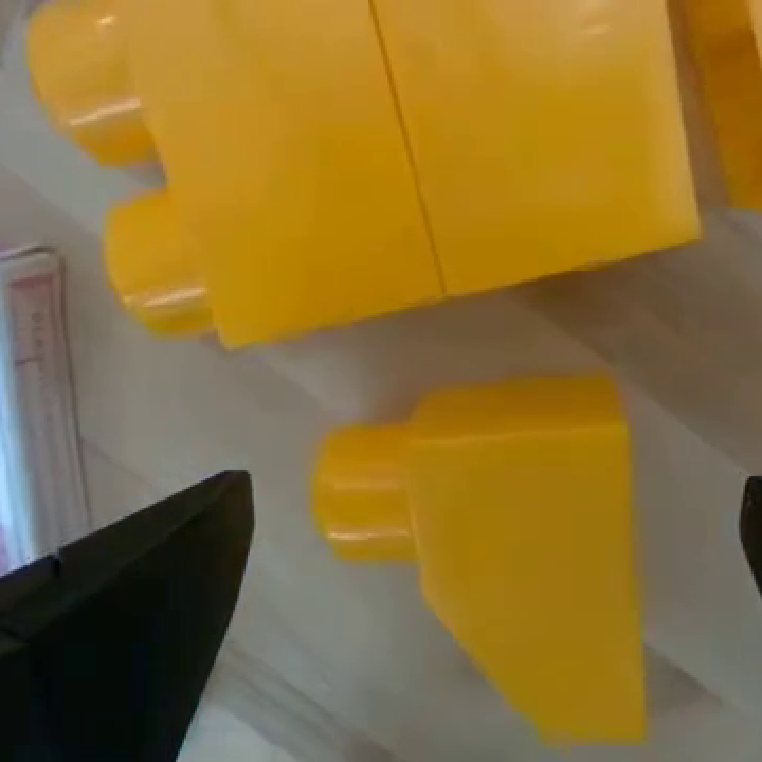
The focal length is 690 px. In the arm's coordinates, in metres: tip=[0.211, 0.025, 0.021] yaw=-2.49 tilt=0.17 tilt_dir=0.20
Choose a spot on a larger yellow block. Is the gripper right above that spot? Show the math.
Larger yellow block: at (373, 157)
Going straight down, the gripper lands at: (505, 482)
Error right in the image: about -0.021 m
Error up in the image: about 0.053 m
Image right, in the arm's axes = (cos(yaw), sin(yaw)) = (cos(-2.49), sin(-2.49)) = (-0.795, -0.606)
Image up, in the arm's axes = (-sin(yaw), cos(yaw)) = (0.606, -0.795)
Move = error right * image right + error up * image up = -0.021 * (-0.795, -0.606) + 0.053 * (0.606, -0.795) = (0.049, -0.029) m
New position = tip + move = (0.211, 0.025) + (0.049, -0.029) = (0.260, -0.004) m
Length of the move = sqrt(0.049^2 + (-0.029)^2) = 0.057 m
Lined up (within 0.02 m)? 0.057 >= 0.02, so no
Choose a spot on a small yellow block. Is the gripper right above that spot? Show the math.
Small yellow block: at (498, 528)
Going straight down, the gripper lands at: (505, 482)
Error right in the image: about -0.001 m
Error up in the image: about -0.008 m
Image right, in the arm's axes = (cos(yaw), sin(yaw)) = (cos(-2.49), sin(-2.49)) = (-0.795, -0.606)
Image up, in the arm's axes = (-sin(yaw), cos(yaw)) = (0.606, -0.795)
Move = error right * image right + error up * image up = -0.001 * (-0.795, -0.606) + (-0.008) * (0.606, -0.795) = (-0.004, 0.007) m
New position = tip + move = (0.211, 0.025) + (-0.004, 0.007) = (0.207, 0.032) m
Length of the move = sqrt((-0.004)^2 + 0.007^2) = 0.008 m
Lined up (within 0.02 m)? 0.008 < 0.02, so yes
